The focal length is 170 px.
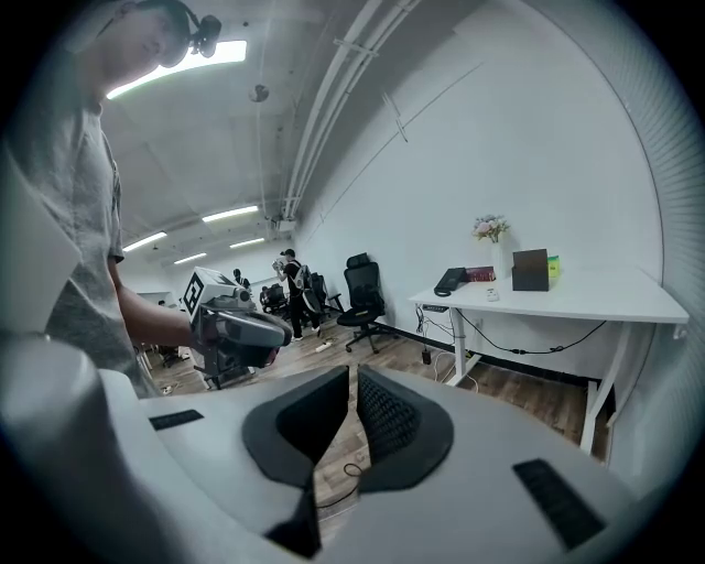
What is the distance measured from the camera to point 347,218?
2444mm

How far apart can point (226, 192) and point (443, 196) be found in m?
3.914

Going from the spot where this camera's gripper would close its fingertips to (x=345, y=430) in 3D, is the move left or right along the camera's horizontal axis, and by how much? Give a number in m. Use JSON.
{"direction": "left", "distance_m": 0.046}

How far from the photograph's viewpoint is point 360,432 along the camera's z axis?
881 mm

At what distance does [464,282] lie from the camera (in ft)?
3.031

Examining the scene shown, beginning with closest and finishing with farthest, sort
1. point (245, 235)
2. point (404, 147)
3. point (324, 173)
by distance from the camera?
point (404, 147), point (324, 173), point (245, 235)

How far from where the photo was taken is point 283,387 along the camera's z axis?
0.067 m

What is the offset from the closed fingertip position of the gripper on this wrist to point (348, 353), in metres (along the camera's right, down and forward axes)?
(-0.049, 0.777, 1.861)

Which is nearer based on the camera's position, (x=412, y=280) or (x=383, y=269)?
(x=412, y=280)

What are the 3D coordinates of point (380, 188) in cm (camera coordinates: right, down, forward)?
(30.1, -106.5, 167.3)

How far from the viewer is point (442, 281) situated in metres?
0.927

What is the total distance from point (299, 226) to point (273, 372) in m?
4.300

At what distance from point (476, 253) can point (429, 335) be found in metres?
0.970

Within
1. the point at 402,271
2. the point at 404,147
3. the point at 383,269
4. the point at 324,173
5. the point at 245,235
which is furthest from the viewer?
the point at 245,235

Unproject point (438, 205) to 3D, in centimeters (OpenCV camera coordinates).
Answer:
(68.3, -64.0, 117.0)

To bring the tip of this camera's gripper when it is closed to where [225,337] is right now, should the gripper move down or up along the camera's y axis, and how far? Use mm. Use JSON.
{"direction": "down", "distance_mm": 21}

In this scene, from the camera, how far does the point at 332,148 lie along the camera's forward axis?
86.90 inches

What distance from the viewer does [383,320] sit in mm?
2337

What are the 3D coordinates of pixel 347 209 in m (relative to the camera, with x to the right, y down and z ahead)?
(-0.085, -1.139, 2.375)

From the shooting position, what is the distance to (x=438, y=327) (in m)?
1.483

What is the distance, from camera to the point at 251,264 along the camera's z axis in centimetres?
457.3

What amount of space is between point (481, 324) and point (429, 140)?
1.515 meters

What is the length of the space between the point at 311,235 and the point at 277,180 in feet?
5.059

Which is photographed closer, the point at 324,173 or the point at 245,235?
the point at 324,173

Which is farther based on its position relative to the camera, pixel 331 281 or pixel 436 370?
pixel 331 281

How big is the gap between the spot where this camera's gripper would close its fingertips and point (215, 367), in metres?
0.231

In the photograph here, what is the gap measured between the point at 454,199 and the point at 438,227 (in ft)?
0.829
